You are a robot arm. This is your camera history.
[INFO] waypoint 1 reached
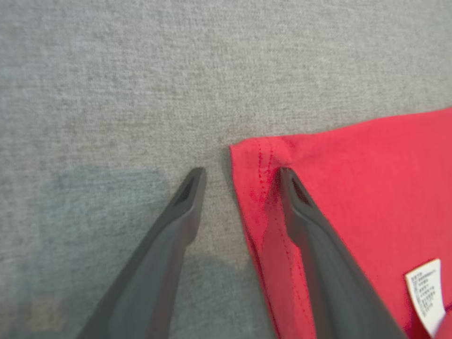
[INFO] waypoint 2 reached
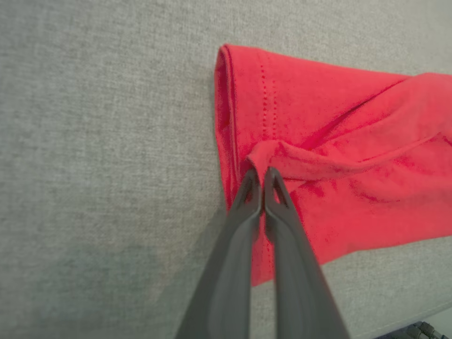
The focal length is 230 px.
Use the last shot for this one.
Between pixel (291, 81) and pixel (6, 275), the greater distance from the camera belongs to pixel (291, 81).
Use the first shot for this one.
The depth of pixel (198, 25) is 9 centimeters.
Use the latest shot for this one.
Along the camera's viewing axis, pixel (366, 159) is 12 centimeters out.
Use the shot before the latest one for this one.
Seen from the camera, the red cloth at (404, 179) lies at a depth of 12 centimeters.
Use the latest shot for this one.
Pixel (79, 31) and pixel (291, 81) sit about 9 centimeters from each other.
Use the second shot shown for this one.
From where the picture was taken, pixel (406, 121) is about 13 centimeters away.
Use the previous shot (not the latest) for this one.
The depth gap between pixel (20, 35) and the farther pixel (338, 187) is 4 centimeters.
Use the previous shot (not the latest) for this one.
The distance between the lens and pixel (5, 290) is 7 centimeters.
